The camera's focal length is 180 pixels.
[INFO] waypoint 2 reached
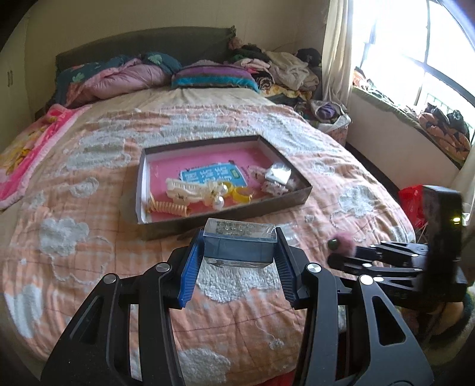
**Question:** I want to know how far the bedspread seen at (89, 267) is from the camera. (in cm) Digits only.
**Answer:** 18.6

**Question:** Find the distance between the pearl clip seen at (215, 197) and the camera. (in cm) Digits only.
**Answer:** 29.1

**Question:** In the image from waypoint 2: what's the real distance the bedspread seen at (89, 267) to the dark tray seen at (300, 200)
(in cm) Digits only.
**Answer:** 37.9

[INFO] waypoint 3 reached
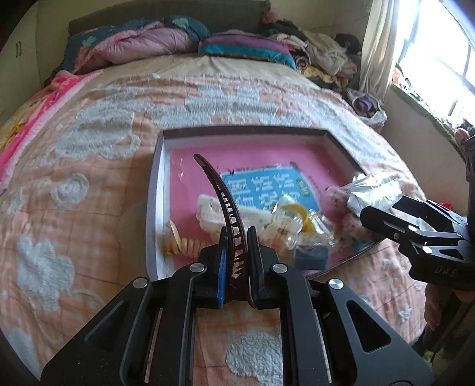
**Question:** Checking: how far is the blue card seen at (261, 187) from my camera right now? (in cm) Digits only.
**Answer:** 23.5

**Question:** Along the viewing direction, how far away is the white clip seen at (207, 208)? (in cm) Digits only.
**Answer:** 17.4

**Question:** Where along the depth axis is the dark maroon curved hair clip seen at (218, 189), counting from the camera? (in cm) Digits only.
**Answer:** 12.3

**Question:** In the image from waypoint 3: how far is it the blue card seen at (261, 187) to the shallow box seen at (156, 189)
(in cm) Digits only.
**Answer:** 13.0

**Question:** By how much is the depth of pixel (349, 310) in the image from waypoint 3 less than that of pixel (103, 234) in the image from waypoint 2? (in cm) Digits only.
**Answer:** 18.3

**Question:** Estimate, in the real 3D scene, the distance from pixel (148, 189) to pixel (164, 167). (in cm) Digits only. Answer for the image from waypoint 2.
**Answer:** 7.9

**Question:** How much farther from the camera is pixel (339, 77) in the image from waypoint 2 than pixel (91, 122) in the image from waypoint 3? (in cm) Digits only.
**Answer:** 109.3

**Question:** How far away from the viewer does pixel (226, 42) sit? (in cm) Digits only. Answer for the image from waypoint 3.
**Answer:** 80.7

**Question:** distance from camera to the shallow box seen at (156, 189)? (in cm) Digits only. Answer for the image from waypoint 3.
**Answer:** 18.7

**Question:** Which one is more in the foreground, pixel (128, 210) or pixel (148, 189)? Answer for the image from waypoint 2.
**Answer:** pixel (128, 210)

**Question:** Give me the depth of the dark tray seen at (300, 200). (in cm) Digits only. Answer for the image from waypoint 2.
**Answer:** 32.9

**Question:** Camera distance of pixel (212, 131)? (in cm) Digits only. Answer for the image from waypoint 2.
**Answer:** 54.8

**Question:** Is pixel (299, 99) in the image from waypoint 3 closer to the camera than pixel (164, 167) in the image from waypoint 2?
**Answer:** No.

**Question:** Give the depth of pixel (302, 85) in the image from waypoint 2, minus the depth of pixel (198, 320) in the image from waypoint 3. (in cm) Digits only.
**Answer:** 141.8

